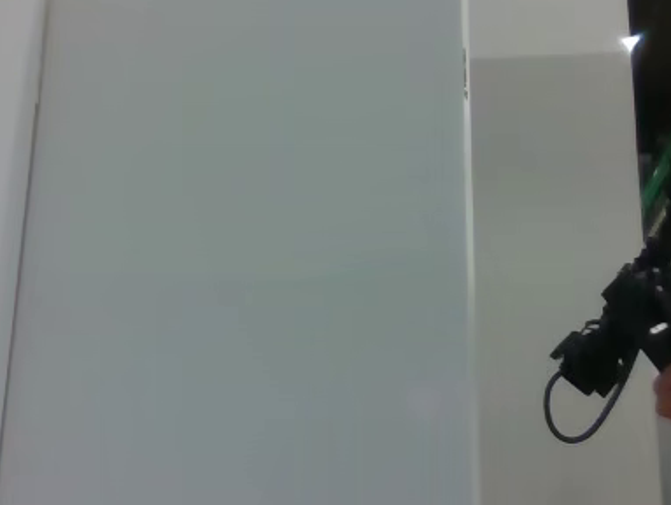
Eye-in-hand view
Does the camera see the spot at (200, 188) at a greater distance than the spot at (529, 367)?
No
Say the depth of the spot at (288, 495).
Roughly 33.2 inches.
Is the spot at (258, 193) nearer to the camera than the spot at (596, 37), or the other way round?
The closer one is the spot at (258, 193).
